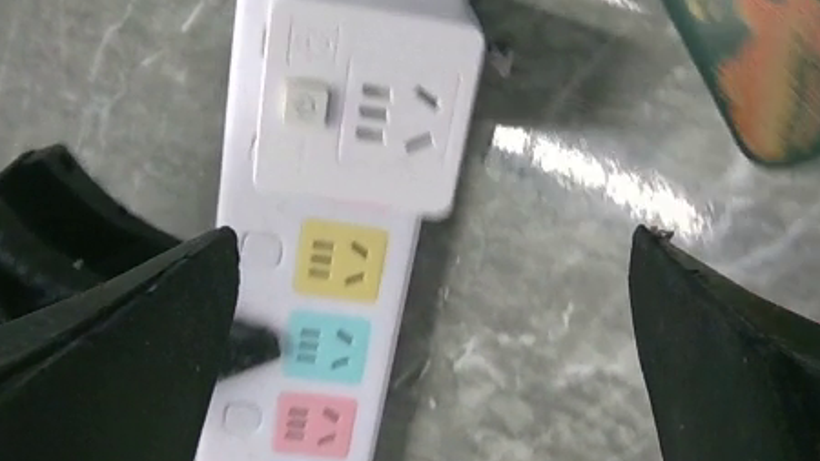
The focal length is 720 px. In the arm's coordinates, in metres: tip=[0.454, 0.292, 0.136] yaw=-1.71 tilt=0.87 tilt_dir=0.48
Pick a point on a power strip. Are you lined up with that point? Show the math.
Power strip: at (288, 434)
Spot straight below the gripper: (645, 150)
Offset right in the image ≈ -0.132 m
Offset up in the image ≈ -0.131 m
Image right, in the arm's axes = (cos(yaw), sin(yaw)) = (cos(-1.71), sin(-1.71)) = (-0.139, -0.990)
Image up, in the arm's axes = (-sin(yaw), cos(yaw)) = (0.990, -0.139)
Move = offset right × image right + offset up × image up = -0.132 × (-0.139, -0.990) + (-0.131) × (0.990, -0.139) = (-0.111, 0.149) m
New position = tip + move = (0.454, 0.292) + (-0.111, 0.149) = (0.343, 0.441) m
Distance to move = √((-0.111)² + 0.149²) = 0.186 m
Lined up (within 0.02 m)? 0.186 ≥ 0.02, so no
